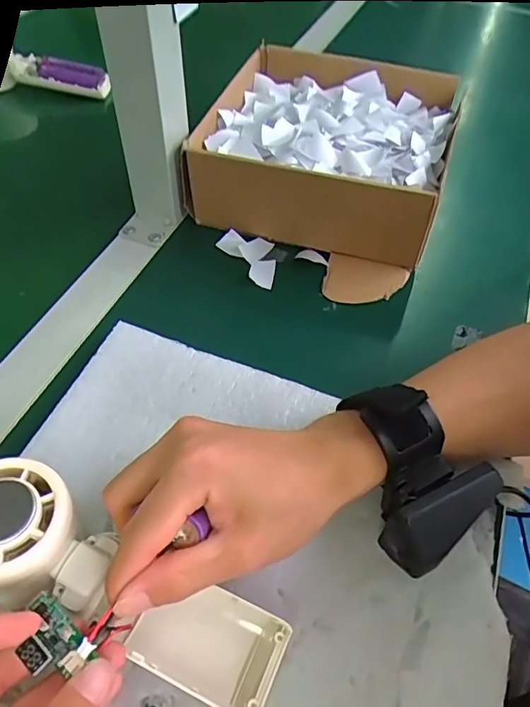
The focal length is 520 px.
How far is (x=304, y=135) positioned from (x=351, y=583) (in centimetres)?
35.1

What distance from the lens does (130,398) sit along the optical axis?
0.332 m

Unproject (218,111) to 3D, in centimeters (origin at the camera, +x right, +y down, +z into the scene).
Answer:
(-4.0, -21.1, 45.1)

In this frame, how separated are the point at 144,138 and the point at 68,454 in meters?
0.246

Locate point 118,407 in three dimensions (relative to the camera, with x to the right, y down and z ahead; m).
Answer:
(-0.093, 0.034, 0.329)

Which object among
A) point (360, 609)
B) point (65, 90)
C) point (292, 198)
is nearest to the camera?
point (360, 609)

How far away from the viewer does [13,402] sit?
338 mm

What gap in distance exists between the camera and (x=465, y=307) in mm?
434

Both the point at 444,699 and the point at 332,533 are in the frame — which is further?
the point at 332,533

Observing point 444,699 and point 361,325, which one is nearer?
point 444,699

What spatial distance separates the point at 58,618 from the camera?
0.219 m

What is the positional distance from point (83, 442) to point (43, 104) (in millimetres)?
491

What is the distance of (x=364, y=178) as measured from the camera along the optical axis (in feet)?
1.334

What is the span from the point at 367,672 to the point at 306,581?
49 mm

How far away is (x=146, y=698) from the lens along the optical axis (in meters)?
0.241

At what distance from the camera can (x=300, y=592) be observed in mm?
267

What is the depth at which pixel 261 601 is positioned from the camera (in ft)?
0.861

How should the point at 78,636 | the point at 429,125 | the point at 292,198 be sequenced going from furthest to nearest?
1. the point at 429,125
2. the point at 292,198
3. the point at 78,636

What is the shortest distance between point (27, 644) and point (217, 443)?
0.108m

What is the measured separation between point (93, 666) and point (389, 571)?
15.1cm

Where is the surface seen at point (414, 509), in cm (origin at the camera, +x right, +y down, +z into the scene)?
(7.4, 7.7, 25.5)

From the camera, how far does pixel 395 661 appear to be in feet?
0.811

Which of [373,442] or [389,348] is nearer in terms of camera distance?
[373,442]
